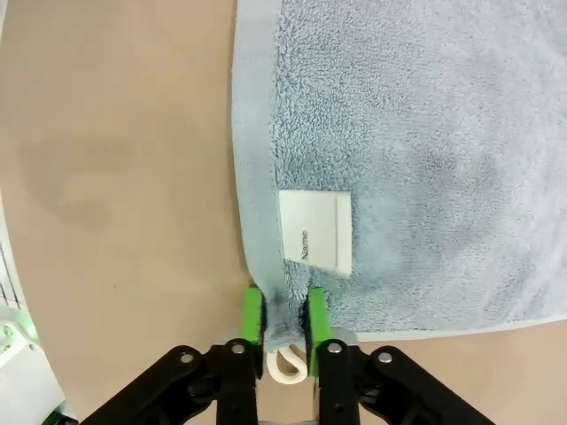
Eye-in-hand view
Question: Judging by the image, how wide do you think the white label at pixel (315,217) is? No need to be exact.
Answer: Probably around 30 mm.

